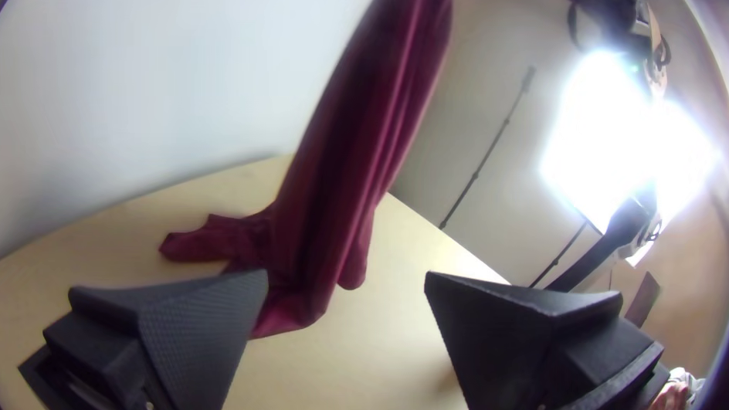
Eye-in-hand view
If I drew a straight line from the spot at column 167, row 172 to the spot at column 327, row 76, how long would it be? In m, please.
The 3D distance between the spot at column 167, row 172 and the spot at column 327, row 76 comes to 0.583 m.

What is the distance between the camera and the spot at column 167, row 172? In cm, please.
The spot at column 167, row 172 appears at a camera distance of 51.6 cm.

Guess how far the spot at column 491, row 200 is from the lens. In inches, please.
Seen from the camera, the spot at column 491, row 200 lies at a depth of 60.0 in.

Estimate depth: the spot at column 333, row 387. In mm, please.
Seen from the camera, the spot at column 333, row 387 lies at a depth of 289 mm.

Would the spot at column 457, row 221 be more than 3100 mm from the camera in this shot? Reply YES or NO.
NO

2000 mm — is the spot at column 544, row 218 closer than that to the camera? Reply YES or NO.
YES

